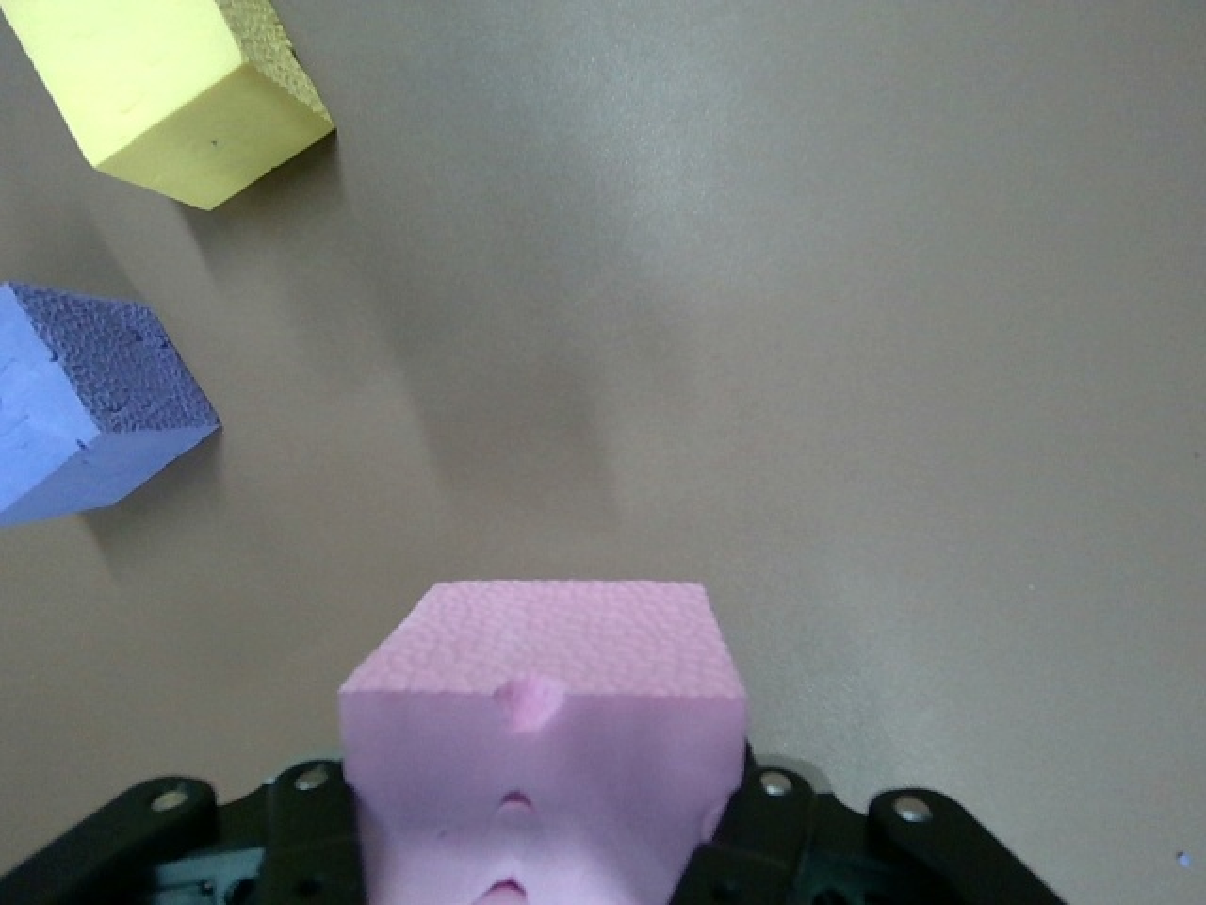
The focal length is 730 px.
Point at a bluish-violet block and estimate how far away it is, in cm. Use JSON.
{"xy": [102, 404], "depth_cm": 24.3}
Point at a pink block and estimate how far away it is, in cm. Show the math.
Position in the image: (547, 730)
Opposite edges: (343, 742), (743, 742)
Size in the image = 743 - 343 = 400 px
Physical size ≈ 5.3 cm
Depth = focal length × physical size / size in the image = 730 × 5.3 / 400 = 9.7 cm
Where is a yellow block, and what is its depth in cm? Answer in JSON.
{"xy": [185, 98], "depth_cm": 22.3}
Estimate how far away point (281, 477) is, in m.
0.296
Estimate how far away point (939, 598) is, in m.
0.276
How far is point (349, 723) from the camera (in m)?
0.097
